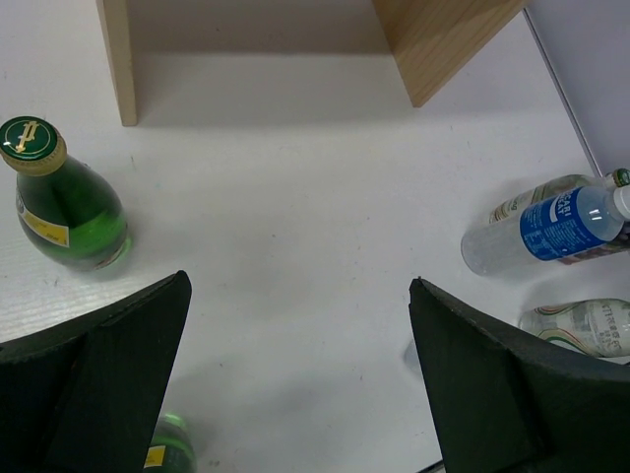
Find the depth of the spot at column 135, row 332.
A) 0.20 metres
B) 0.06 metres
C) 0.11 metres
C
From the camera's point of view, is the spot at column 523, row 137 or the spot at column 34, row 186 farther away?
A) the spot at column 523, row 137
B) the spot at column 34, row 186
A
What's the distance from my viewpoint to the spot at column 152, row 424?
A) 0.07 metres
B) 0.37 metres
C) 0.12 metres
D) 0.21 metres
C
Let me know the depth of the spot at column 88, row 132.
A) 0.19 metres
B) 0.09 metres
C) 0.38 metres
C
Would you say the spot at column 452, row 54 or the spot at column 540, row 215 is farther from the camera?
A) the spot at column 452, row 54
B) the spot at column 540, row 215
A
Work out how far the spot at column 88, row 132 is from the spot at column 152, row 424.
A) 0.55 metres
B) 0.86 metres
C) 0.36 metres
C
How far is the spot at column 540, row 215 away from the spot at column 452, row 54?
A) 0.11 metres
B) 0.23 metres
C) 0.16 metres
B
